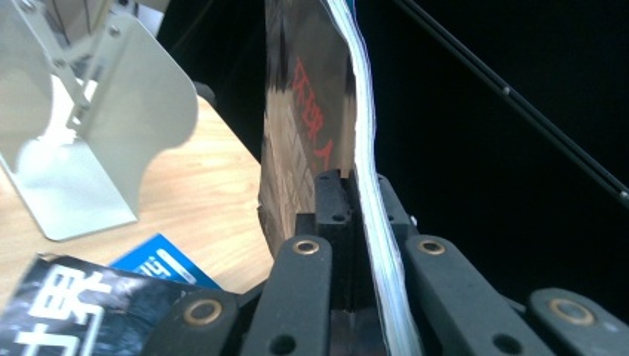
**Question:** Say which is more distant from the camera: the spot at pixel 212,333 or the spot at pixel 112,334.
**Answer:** the spot at pixel 112,334

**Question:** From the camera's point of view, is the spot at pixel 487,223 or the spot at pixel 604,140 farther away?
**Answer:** the spot at pixel 487,223

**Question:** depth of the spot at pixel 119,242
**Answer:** around 33.3 cm

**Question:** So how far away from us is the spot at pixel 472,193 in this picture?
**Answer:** around 108.3 cm

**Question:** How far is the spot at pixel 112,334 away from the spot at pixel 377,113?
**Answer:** around 109.0 cm

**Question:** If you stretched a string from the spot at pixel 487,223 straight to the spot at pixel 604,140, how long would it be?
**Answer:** around 39.1 cm

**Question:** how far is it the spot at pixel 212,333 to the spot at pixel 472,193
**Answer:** around 116.8 cm

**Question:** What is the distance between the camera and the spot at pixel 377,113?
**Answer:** around 118.9 cm

